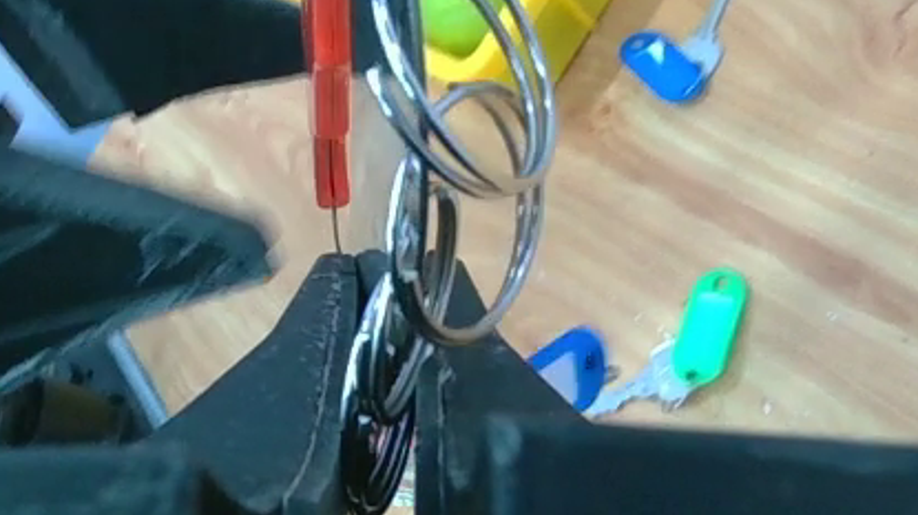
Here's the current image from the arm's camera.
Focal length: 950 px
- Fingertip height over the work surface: 25 cm
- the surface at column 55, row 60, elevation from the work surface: 26 cm
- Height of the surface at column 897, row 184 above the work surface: 0 cm
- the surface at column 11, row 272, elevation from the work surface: 28 cm
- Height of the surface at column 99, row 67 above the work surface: 25 cm
